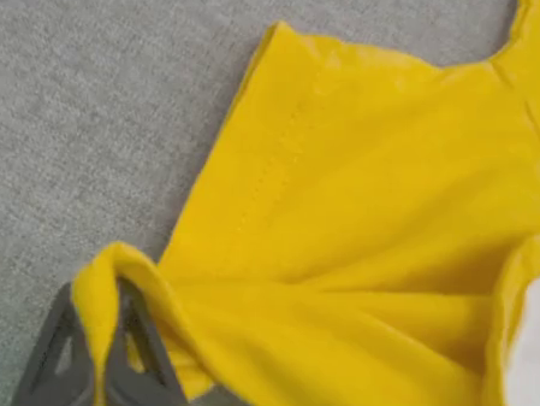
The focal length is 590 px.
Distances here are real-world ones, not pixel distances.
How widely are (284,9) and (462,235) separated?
71 mm

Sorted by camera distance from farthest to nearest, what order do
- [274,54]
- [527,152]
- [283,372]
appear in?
[527,152]
[274,54]
[283,372]

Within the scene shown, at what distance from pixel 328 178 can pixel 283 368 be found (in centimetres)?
5.2

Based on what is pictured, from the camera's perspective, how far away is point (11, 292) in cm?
10.9

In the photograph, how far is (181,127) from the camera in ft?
0.454

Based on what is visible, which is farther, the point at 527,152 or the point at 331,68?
the point at 527,152

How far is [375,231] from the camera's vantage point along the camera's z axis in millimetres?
154

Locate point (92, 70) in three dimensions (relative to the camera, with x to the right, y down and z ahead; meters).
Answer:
(-0.040, -0.031, 0.132)

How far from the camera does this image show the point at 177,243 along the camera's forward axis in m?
0.126

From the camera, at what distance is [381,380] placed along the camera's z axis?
0.132 meters

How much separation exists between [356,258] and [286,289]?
0.026 metres

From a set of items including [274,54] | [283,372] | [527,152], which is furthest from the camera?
[527,152]

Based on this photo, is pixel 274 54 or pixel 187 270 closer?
pixel 187 270

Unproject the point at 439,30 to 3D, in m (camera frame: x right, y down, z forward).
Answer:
(0.044, -0.047, 0.189)

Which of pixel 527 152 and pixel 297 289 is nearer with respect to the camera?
pixel 297 289

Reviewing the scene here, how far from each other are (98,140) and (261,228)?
0.042m

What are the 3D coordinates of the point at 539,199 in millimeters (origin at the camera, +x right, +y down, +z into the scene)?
(66, 0, 177)

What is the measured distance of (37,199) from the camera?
117 millimetres

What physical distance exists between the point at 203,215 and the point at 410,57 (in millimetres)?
79

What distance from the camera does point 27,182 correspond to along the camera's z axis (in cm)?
11.7

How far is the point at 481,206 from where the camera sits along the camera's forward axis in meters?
0.168

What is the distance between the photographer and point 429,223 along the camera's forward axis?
0.161 m
